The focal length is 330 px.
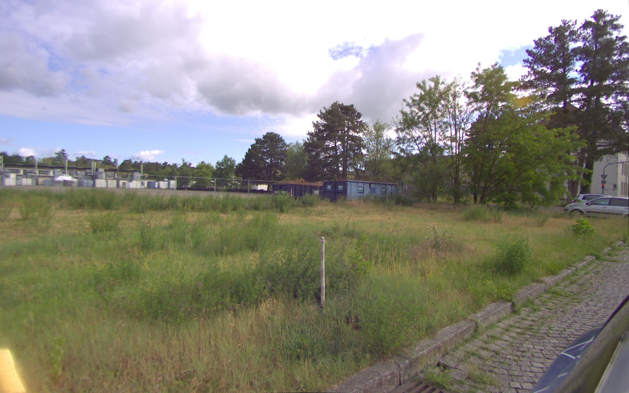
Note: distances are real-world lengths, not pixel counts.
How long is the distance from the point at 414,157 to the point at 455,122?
3.58 metres

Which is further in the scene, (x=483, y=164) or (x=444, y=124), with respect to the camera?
(x=444, y=124)

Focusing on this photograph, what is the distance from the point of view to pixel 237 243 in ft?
21.2

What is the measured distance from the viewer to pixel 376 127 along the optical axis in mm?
60173

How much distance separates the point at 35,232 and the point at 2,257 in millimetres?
3742

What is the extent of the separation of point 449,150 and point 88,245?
24042 millimetres

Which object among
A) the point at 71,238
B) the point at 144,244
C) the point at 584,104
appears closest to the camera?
the point at 144,244

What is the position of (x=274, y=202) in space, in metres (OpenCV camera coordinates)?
(-1.93, 0.51, 17.70)

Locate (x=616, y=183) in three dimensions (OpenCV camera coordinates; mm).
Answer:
(51531, -1420, 54821)

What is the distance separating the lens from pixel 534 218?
57.1 ft

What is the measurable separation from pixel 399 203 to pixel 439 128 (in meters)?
8.38

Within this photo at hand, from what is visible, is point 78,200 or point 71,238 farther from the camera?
point 78,200

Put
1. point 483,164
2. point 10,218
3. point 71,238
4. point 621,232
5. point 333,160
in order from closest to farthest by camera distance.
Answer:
point 71,238
point 10,218
point 621,232
point 483,164
point 333,160

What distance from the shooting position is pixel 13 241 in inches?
290

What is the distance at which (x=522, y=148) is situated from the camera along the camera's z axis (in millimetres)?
22229

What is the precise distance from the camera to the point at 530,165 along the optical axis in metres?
22.3

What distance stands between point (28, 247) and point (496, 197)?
25.7m

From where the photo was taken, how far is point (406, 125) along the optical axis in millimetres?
25757

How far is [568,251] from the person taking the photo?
7.54 m

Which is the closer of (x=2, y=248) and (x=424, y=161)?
(x=2, y=248)

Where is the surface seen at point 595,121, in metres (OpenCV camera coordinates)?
(28.79, -6.89, 32.82)

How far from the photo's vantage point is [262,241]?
7000 millimetres

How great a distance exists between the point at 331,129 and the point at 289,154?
17.0 metres
